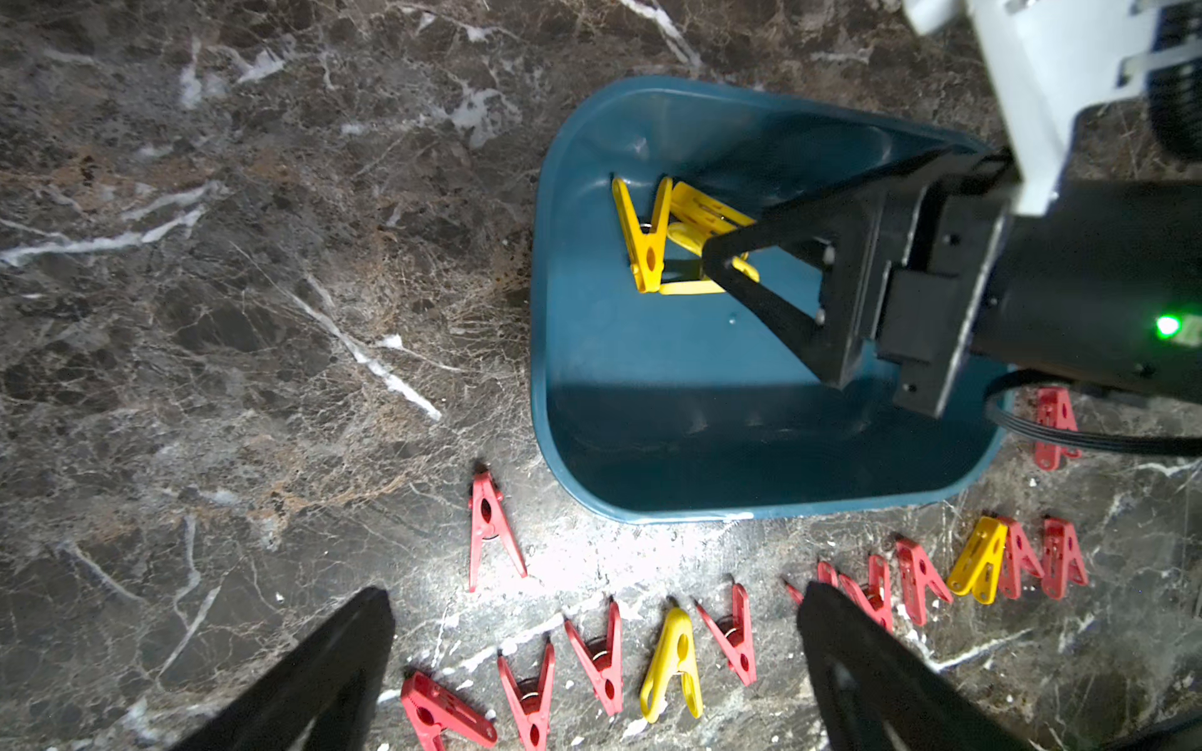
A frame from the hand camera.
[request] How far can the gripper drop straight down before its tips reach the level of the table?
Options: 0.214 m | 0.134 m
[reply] 0.134 m
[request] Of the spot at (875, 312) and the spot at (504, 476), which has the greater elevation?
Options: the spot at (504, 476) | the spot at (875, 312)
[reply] the spot at (875, 312)
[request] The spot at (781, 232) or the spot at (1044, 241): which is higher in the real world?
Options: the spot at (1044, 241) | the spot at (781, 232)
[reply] the spot at (1044, 241)
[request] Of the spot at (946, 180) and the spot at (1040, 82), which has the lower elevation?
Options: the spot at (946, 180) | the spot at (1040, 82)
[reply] the spot at (946, 180)
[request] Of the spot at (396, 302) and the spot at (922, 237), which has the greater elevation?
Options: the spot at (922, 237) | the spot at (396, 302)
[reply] the spot at (922, 237)
